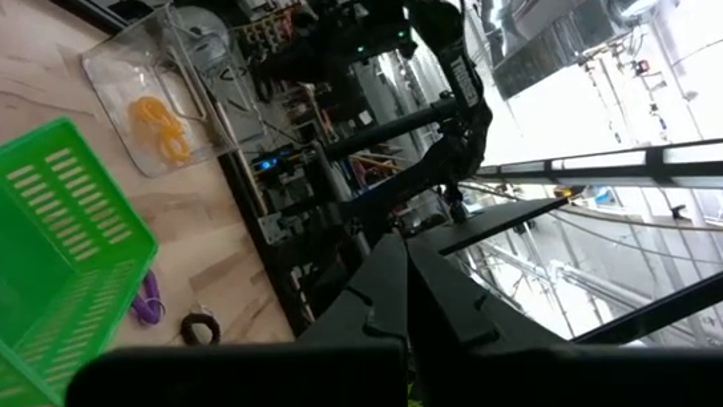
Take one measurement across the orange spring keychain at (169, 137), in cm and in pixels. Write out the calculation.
Physical span ≈ 9.4 cm
Opposite edges: (139, 99), (188, 160)
Span in the image = √((188 - 139)² + (160 - 99)²) = 78 px
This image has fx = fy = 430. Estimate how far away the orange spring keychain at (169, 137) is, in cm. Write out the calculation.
Depth = focal length × physical span / span in the image = 430 × 9.4 / 78 = 51.8 cm
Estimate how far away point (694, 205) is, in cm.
285.0
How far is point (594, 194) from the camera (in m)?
3.587
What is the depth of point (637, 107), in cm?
279.6
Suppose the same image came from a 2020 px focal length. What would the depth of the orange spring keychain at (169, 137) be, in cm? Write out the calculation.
Depth = focal length × physical span / span in the image = 2020 × 9.4 / 78 = 243.4 cm
